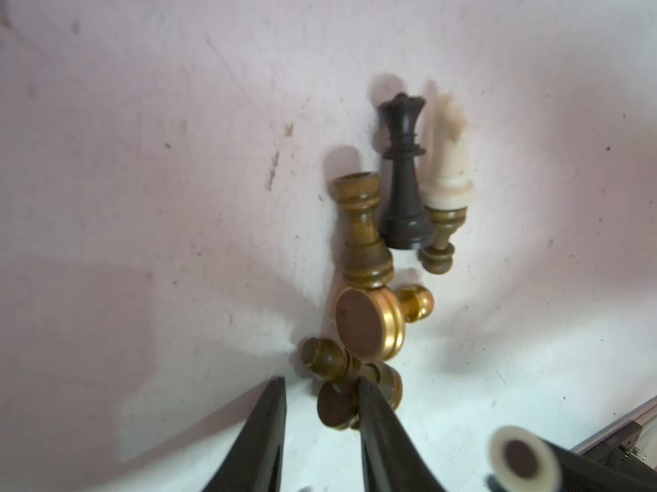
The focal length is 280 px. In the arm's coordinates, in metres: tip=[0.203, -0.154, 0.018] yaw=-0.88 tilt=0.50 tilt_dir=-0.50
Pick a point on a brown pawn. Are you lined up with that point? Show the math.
Brown pawn: pixel (334, 408)
Going straight down, the gripper lands at: (309, 379)
Error right in the image ~ 0.006 m
Error up in the image ~ -0.007 m
Image right, in the arm's axes = (cos(yaw), sin(yaw)) = (cos(-0.88), sin(-0.88)) = (0.637, -0.771)
Image up, in the arm's axes = (-sin(yaw), cos(yaw)) = (0.771, 0.637)
Move = error right * image right + error up * image up = 0.006 * (0.637, -0.771) + (-0.007) * (0.771, 0.637) = (-0.002, -0.009) m
New position = tip + move = (0.203, -0.154) + (-0.002, -0.009) = (0.201, -0.163) m
Length of the move = sqrt((-0.002)**2 + (-0.009)**2) = 0.009 m
Lined up (within 0.02 m)? 0.009 < 0.02, so yes
